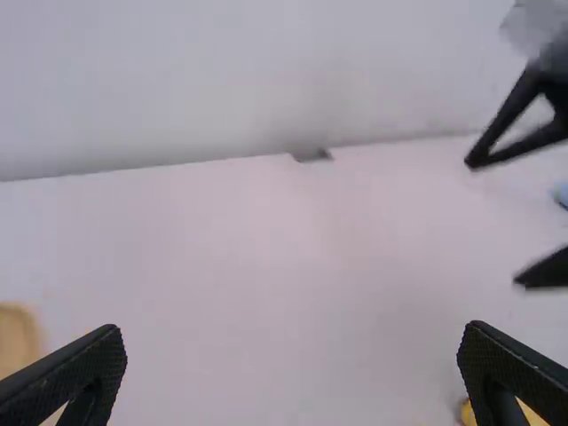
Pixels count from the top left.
**Range to the spot at <287, 119>? (Unit: cm)**
53.9 centimeters

**depth from camera for the spot at <183, 325>
(Unit: cm)**
30.6 centimeters

**How far is the spot at <21, 207> from me, looking through this camera? (Unit: cm)**
37.9 centimeters

**Judging from the image, how far is the spot at <21, 207> from the spot at <183, 325>? (Unit: cm)**
24.1 centimeters

**For this image, determine the depth of the spot at <113, 103>. (Unit: cm)**
41.9 centimeters

**Find the depth of the spot at <552, 238>. (Unit: cm)**
48.9 centimeters

